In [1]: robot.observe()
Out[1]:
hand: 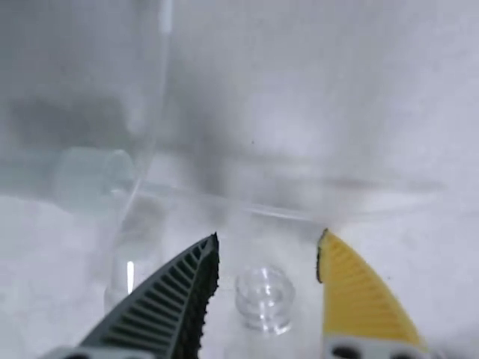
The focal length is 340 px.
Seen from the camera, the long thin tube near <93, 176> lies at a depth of 11.7 centimeters.
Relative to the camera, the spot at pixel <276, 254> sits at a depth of 13.1 centimeters.
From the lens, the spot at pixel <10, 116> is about 10.6 centimeters away.
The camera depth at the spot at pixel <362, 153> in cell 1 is 11.0 centimeters.
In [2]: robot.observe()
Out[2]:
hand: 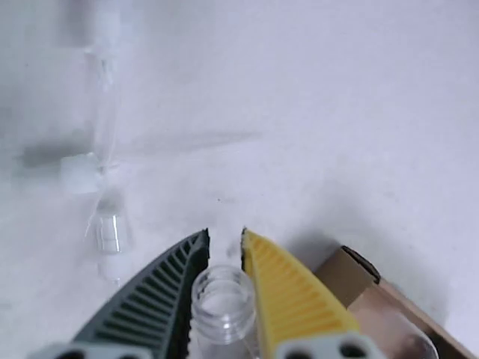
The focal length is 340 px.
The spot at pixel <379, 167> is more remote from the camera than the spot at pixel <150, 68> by 6.0 centimeters.
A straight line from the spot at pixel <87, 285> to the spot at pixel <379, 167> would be 22.2 centimeters long.
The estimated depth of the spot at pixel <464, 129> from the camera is 26.7 centimeters.
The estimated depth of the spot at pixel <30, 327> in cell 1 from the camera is 15.8 centimeters.
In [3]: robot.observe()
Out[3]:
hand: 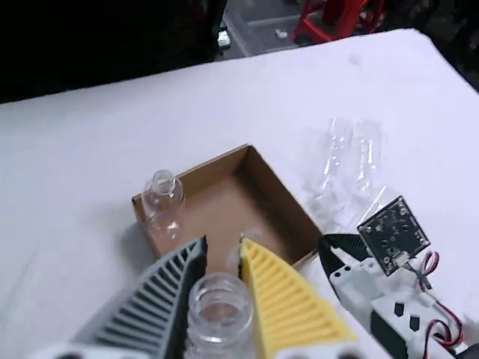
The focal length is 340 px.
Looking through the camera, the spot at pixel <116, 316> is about 8.7 centimeters away.
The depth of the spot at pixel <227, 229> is 41.0 centimeters.
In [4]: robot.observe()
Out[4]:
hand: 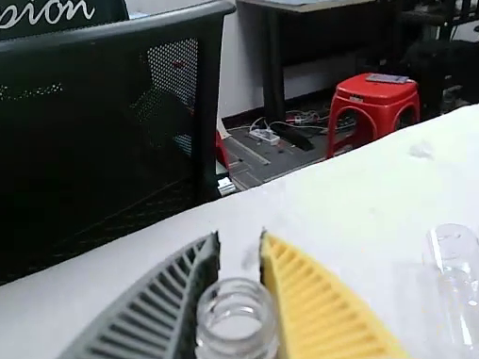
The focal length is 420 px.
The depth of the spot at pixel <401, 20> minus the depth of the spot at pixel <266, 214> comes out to 133.9 centimeters.
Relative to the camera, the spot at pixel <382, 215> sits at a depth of 39.6 centimeters.
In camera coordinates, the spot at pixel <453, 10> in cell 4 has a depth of 154.7 centimeters.
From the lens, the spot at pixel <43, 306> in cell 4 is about 35.3 centimeters away.
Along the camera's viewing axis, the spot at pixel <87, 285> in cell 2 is 22.1 centimeters out.
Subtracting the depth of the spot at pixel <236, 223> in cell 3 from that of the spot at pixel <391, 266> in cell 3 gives -13.8 centimeters.
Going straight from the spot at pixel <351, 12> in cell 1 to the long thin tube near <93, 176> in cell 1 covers 9.5 centimeters.
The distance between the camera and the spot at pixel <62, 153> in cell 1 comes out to 11.2 centimeters.
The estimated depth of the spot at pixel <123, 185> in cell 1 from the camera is 11.9 centimeters.
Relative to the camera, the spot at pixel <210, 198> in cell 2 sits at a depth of 22.8 centimeters.
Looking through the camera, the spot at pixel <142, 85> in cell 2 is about 19.8 centimeters away.
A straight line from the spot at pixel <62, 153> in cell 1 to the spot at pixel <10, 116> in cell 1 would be 1.8 centimeters long.
